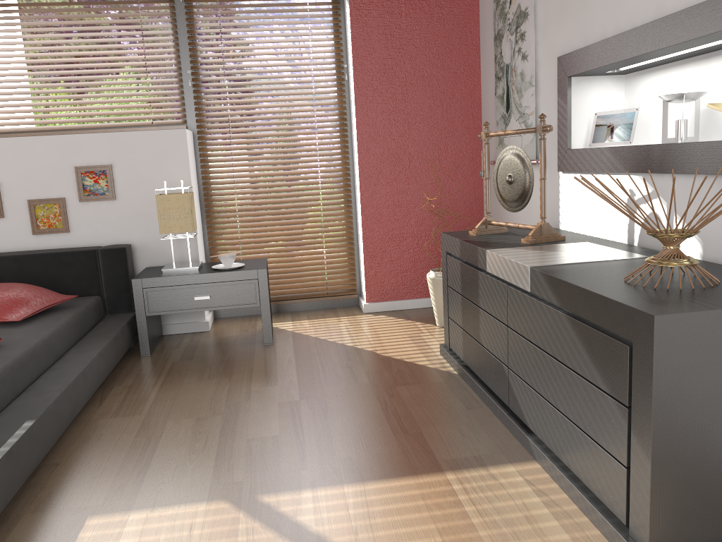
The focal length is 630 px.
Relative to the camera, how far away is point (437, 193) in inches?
156

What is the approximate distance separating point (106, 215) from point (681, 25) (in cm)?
301

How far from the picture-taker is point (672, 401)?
135 cm

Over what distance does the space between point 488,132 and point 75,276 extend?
2.35 metres

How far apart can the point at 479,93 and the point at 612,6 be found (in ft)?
5.05

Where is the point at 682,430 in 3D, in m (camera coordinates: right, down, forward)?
(0.71, 0.35, 1.37)

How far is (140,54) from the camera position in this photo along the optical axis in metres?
3.81

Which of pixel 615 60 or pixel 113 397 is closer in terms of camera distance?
pixel 615 60

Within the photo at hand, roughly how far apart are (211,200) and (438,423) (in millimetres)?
2303

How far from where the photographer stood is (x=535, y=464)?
76.9 inches

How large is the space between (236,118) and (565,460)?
2912 mm

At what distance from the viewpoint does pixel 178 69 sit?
379 cm

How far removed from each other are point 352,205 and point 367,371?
151 cm

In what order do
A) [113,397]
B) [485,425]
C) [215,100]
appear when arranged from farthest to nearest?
[215,100] → [113,397] → [485,425]

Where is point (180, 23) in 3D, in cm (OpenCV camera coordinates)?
(-109, -150, 379)

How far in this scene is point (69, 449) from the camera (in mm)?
2254

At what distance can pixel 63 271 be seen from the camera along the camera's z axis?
3.45m

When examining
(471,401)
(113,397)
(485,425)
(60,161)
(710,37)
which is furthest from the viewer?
(60,161)

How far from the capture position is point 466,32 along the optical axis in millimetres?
3827

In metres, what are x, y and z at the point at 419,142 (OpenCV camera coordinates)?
(0.36, -0.80, 3.90)

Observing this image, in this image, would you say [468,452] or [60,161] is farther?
[60,161]

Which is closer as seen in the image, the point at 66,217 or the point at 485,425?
the point at 485,425

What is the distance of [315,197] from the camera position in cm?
405
